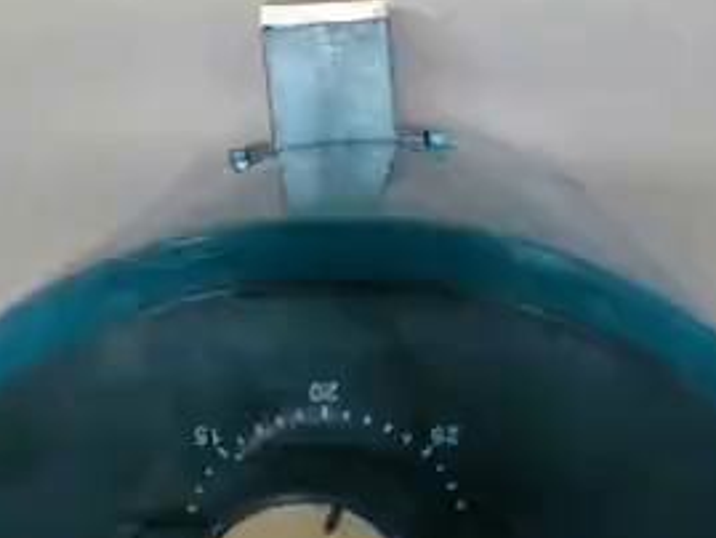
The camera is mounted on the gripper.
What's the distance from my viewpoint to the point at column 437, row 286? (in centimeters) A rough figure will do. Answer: 16 centimeters.
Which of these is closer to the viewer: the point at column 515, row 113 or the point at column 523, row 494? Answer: The point at column 523, row 494.
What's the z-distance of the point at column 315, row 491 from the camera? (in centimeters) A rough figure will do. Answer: 15 centimeters.
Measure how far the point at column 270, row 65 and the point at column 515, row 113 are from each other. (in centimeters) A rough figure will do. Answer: 16 centimeters.
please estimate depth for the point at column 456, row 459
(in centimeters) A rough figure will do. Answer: 17 centimeters.
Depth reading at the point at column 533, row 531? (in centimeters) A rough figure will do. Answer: 17 centimeters.
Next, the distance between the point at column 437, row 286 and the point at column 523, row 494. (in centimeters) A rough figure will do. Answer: 4 centimeters.
